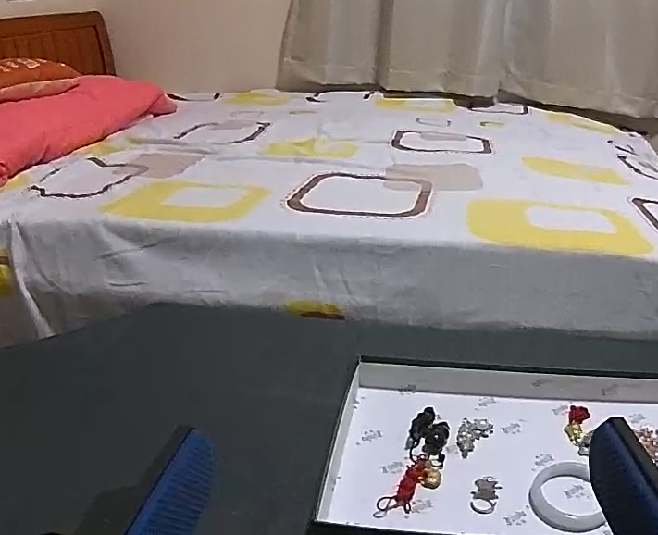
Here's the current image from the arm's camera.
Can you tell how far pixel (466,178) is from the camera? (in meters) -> around 1.00 m
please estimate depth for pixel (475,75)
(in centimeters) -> around 185 cm
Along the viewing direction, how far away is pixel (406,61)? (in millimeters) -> around 1903 mm
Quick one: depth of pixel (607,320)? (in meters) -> around 0.66 m
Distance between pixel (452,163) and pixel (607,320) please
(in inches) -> around 21 in
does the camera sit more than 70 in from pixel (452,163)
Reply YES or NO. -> NO
